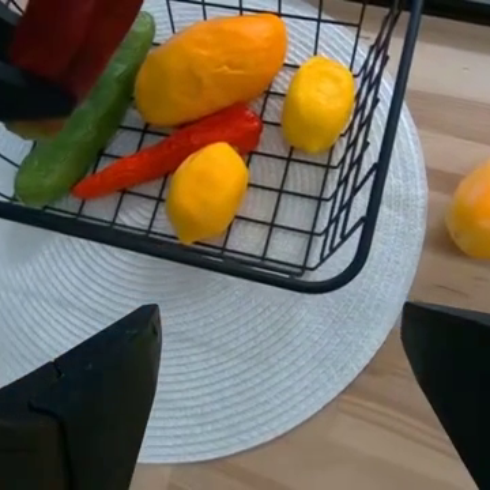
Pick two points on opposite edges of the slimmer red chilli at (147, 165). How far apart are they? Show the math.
Actual size ≈ 14.6 cm
Edge pixels: (74, 195), (260, 121)
Apparent size = √((260 - 74)² + (195 - 121)²) = 200 px
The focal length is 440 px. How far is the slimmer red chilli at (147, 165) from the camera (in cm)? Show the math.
Distance from the camera = focal length × actual size / apparent size = 440 × 14.6 / 200 = 32.1 cm
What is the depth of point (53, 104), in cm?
23.1
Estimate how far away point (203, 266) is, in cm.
18.5
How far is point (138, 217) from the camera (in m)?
0.327
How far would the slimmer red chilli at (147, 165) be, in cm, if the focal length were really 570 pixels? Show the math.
Distance from the camera = focal length × actual size / apparent size = 570 × 14.6 / 200 = 41.6 cm
